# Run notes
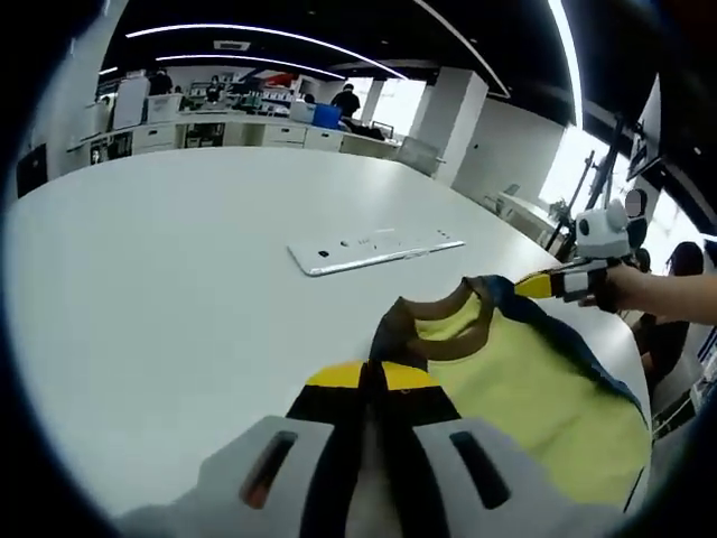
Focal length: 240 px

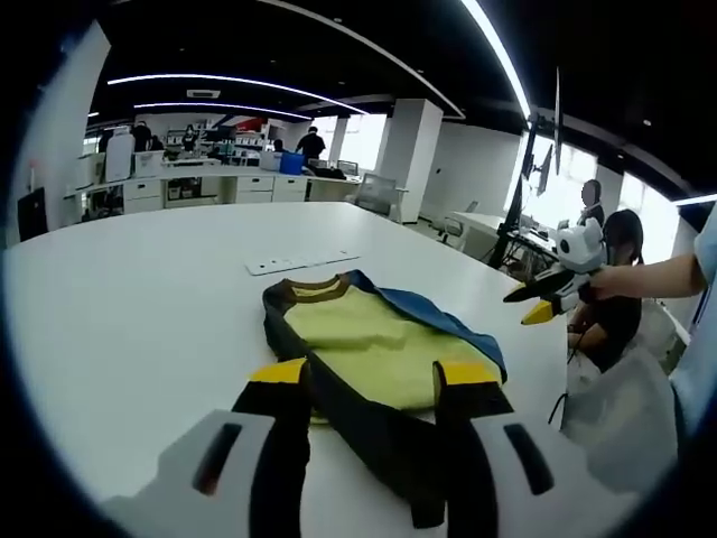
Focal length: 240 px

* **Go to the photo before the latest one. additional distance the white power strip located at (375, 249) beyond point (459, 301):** 2.0 inches
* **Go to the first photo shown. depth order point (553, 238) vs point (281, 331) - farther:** point (553, 238)
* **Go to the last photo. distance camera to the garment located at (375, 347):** 12.4 inches
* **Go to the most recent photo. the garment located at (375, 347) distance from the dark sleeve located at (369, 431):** 5.9 inches
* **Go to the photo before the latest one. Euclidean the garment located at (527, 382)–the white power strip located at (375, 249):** 8.6 inches
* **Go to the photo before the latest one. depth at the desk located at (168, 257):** 6.4 inches
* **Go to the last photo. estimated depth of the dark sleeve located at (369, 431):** 6.6 inches
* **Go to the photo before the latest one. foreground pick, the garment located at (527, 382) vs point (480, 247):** the garment located at (527, 382)
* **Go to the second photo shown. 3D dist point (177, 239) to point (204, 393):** 18.8 inches
